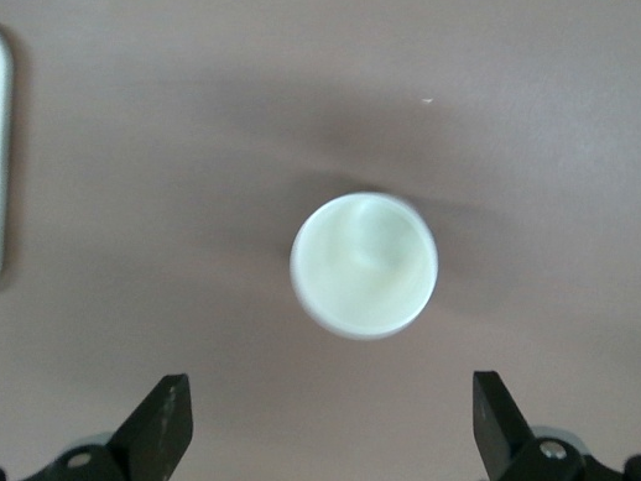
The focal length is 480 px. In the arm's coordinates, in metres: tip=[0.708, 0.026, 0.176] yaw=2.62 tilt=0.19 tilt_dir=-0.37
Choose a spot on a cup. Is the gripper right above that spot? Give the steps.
Cup: at (363, 262)
Where the gripper would land: (391, 255)
Error right in the image ≈ -0.019 m
Error up in the image ≈ -0.004 m
Image right, in the arm's axes = (cos(yaw), sin(yaw)) = (cos(2.62), sin(2.62)) = (-0.867, 0.498)
Image up, in the arm's axes = (-sin(yaw), cos(yaw)) = (-0.498, -0.867)
Move = error right × image right + error up × image up = -0.019 × (-0.867, 0.498) + (-0.004) × (-0.498, -0.867) = (0.018, -0.006) m
Goal = tip + move = (0.708, 0.026) + (0.018, -0.006) = (0.726, 0.020) m
Distance to move = √(0.018² + (-0.006)²) = 0.019 m
Lined up (within 0.02 m)? 0.019 < 0.02, so yes
